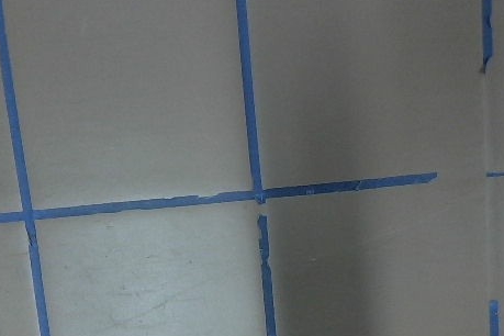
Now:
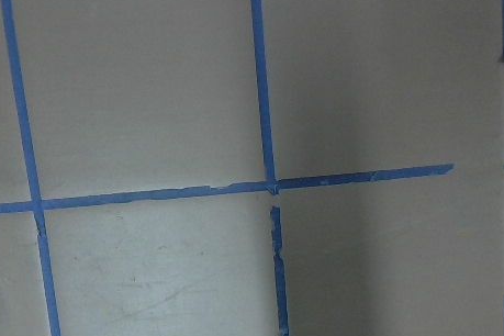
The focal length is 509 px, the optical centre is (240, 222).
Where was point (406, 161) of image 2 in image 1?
[391, 171]
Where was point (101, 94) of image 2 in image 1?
[91, 107]
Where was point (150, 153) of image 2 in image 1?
[139, 163]
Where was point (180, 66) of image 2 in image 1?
[168, 79]
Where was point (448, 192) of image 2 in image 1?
[432, 201]
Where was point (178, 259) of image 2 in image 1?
[167, 268]
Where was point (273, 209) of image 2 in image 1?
[261, 217]
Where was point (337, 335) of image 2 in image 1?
out of view
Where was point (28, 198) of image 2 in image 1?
[19, 208]
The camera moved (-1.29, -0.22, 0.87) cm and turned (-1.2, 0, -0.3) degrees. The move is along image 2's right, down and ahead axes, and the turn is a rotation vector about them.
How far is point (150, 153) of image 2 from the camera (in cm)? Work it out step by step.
Same point in image 1: (139, 163)
Lens distortion: small
With the camera's turn undone = (139, 163) rotated by (1.2, 0, 0.3) degrees = (139, 152)
Parallax in x = 139 - 150 = -11 px
Pixels from centre = 139 - 240 = -101 px
Depth = (focal length * move right - pixels from centre * move ahead) / parallax = (509 * (-1.29) - (-101) * 0.87) / (-11) = (-656.61 - (-87.87)) / (-11) = -568.74 / (-11) = 51.7 cm
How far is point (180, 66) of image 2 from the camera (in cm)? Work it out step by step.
Same point in image 1: (168, 79)
Lens distortion: small
With the camera's turn undone = (168, 79) rotated by (1.2, 0, 0.3) degrees = (168, 67)
Parallax in x = 168 - 180 = -12 px
Pixels from centre = 168 - 240 = -72 px
Depth = (focal length * move right - pixels from centre * move ahead) / parallax = (509 * (-1.29) - (-72) * 0.87) / (-12) = (-656.61 - (-62.64)) / (-12) = -593.97 / (-12) = 49.5 cm
